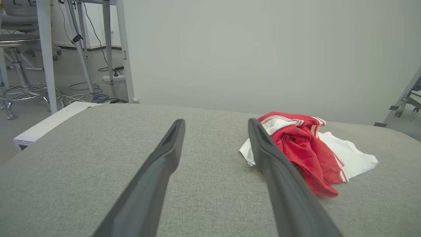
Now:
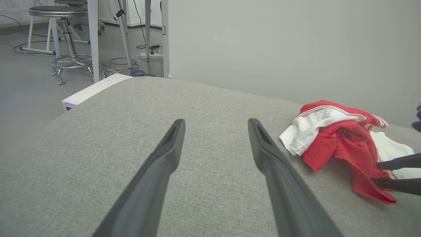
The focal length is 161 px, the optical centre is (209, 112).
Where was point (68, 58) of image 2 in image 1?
[20, 88]
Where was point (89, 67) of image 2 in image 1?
[45, 96]
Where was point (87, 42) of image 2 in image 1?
[41, 69]
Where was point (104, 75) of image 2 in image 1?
[63, 104]
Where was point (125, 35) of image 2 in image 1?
[84, 59]
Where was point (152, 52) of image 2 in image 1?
[115, 74]
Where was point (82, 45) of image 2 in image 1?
[35, 73]
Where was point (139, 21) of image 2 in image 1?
[99, 44]
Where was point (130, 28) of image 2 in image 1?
[90, 50]
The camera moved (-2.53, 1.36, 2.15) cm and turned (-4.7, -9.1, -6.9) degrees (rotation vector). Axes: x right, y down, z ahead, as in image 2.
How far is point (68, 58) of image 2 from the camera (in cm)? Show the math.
Same point in image 1: (20, 88)
Lens distortion: too large to triangulate
Depth ≈ 115.7 cm
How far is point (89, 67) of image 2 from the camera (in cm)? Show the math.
Same point in image 1: (45, 96)
Lens distortion: too large to triangulate
Depth ≈ 111.2 cm
